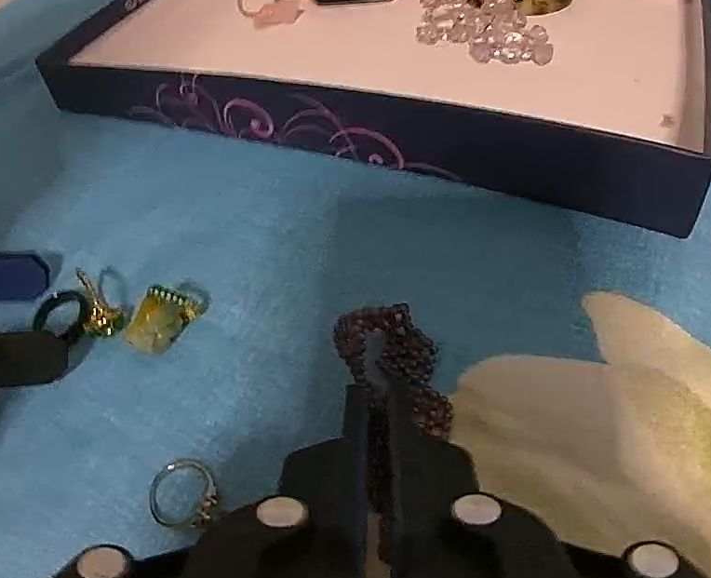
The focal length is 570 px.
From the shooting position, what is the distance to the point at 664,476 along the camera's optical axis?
111mm

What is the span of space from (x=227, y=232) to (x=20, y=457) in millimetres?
98

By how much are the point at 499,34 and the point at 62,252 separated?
7.89 inches

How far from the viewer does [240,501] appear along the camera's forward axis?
0.418 feet

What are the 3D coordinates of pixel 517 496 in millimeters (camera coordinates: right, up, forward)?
(35, -46, 117)

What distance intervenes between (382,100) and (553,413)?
0.102 meters

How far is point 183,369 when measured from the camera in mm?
154

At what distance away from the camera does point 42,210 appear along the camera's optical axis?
21.2cm

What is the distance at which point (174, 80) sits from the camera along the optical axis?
7.93 inches

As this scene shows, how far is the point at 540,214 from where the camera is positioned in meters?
0.166

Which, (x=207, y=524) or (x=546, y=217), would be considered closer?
(x=207, y=524)

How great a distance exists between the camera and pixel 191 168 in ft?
0.686

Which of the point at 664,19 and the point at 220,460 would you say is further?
the point at 664,19

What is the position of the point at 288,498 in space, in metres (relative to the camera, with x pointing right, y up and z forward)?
(-0.011, -0.033, 0.086)

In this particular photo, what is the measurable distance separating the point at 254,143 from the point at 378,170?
54 millimetres

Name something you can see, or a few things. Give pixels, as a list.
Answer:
- dark purple beaded bracelet (387, 338)

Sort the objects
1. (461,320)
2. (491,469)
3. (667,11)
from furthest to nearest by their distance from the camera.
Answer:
(667,11) > (461,320) > (491,469)

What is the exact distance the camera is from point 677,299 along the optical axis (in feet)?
0.457
